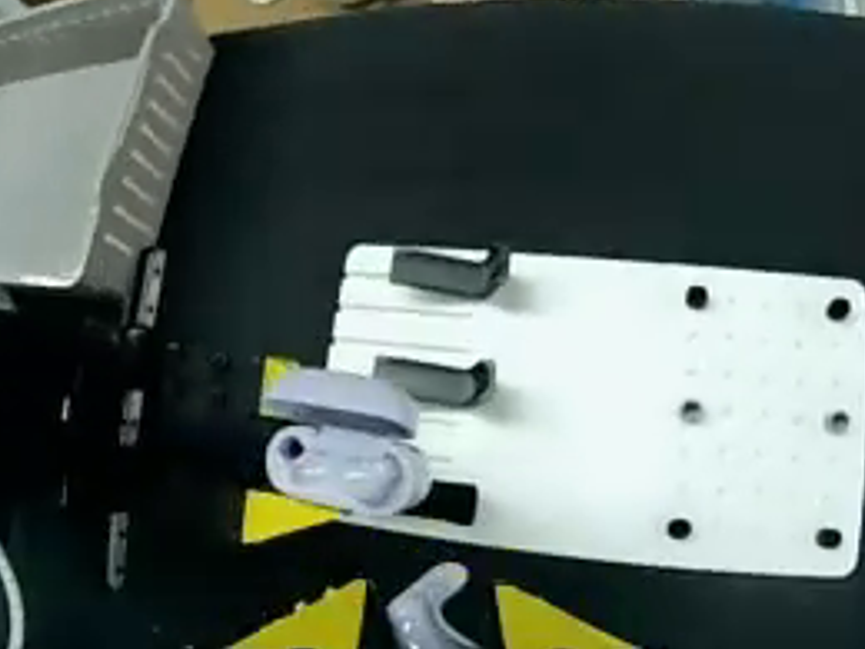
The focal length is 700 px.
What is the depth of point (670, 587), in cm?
32.7
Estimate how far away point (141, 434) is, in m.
0.244
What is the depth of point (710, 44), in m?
0.404
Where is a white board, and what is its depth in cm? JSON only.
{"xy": [660, 434], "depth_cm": 34.1}
